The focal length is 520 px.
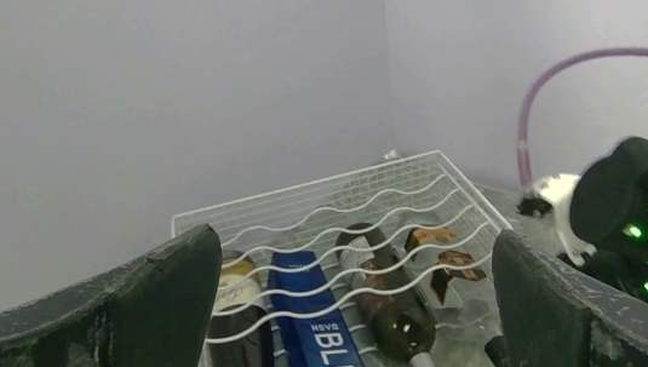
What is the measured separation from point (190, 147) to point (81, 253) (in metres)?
0.18

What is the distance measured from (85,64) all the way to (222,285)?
0.29 meters

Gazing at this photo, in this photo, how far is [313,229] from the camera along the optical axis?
0.72 meters

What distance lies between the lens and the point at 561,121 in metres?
0.80

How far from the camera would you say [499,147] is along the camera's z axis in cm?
89.6

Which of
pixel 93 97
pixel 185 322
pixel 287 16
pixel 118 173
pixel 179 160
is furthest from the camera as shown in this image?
pixel 287 16

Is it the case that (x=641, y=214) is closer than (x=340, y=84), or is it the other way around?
(x=641, y=214)

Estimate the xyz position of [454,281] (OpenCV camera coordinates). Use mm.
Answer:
(154, 115, 601)

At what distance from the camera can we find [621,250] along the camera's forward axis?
30.4 centimetres

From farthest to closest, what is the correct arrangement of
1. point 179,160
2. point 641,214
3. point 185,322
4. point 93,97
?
point 179,160, point 93,97, point 641,214, point 185,322

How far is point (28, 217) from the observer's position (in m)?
0.57

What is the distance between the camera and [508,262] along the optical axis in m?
0.13

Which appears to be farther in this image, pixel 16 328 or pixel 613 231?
pixel 613 231

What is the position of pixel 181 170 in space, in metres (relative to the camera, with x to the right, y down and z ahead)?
(-0.182, -0.017, 0.697)

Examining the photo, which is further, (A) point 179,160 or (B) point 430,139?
(B) point 430,139

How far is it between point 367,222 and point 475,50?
0.35 metres

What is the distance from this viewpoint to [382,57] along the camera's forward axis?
95.3 cm

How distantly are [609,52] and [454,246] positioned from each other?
365 millimetres

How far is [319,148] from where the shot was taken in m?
0.89

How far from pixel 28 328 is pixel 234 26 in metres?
0.66

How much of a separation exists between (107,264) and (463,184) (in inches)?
17.75

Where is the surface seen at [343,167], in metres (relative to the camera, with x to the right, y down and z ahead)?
(0.038, -0.029, 0.953)

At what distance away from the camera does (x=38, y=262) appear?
0.59m
